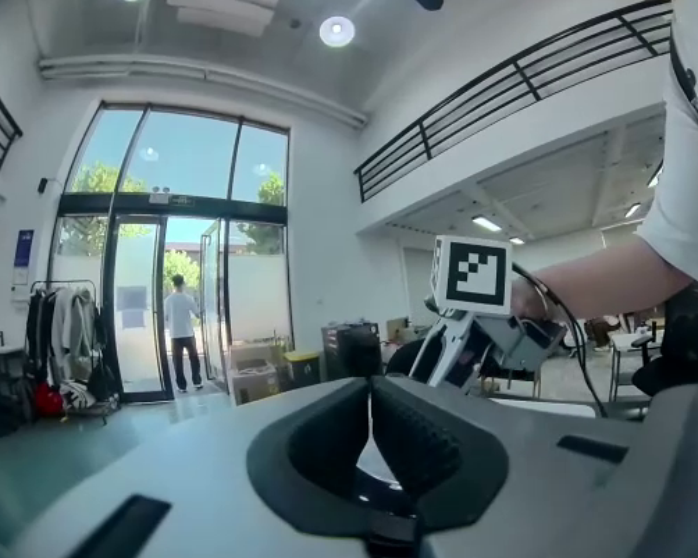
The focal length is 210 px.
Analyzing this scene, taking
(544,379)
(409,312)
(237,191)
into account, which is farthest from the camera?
(409,312)

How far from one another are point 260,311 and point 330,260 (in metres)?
1.594

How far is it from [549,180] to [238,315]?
238.33 inches

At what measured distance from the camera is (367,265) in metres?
4.594

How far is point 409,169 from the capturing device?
3563 millimetres

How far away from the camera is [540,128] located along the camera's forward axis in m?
1.619

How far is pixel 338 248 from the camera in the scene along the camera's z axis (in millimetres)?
4266

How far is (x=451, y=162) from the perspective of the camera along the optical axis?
267.6 centimetres

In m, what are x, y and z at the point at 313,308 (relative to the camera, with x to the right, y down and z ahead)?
(-0.652, 0.535, 3.830)

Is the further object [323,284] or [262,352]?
[323,284]

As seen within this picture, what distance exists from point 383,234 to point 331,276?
1.750m

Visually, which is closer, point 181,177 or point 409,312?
point 181,177

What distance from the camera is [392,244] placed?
5060 mm

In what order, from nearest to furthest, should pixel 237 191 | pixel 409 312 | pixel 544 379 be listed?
1. pixel 544 379
2. pixel 237 191
3. pixel 409 312

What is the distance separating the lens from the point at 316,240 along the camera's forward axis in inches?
158.65

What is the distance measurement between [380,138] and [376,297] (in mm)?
3595

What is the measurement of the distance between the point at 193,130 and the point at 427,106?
4.504 metres

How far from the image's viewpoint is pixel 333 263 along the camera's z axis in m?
4.160

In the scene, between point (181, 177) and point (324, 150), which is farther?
point (324, 150)

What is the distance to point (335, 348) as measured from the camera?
2876 mm

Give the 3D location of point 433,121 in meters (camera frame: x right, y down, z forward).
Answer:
(1.423, -2.775, 2.994)

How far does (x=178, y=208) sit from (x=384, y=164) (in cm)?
391.0

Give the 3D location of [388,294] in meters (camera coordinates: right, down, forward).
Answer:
(0.911, 0.357, 4.783)
